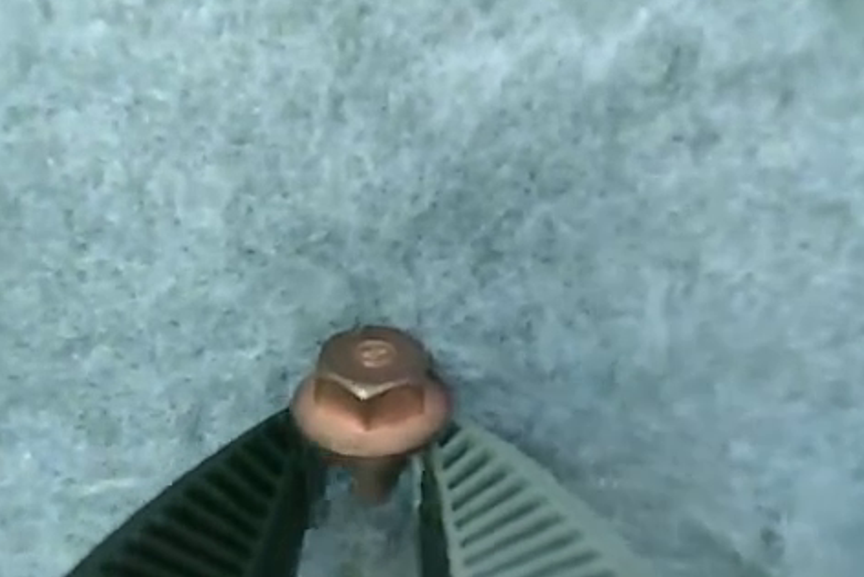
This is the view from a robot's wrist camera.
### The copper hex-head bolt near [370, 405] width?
Roughly 1.8 cm.

